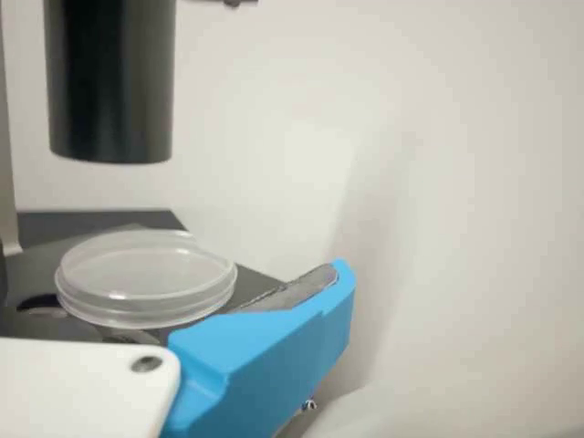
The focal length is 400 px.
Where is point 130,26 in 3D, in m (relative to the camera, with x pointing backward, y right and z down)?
(-0.143, -0.058, -0.068)

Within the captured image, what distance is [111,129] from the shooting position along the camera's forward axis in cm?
14.8

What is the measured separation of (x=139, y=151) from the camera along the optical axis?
0.507 ft

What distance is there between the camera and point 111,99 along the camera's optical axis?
0.481ft

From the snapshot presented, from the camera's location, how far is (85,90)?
14.5cm

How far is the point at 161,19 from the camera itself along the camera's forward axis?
0.150m

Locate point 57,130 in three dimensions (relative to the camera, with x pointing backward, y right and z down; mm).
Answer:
(-152, -89, -33)

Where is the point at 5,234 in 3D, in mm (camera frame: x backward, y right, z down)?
(-276, -197, 11)

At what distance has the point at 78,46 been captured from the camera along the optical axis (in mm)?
142

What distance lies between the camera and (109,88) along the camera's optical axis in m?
0.145

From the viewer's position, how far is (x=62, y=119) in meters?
0.149

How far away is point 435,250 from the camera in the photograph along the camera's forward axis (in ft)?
1.053
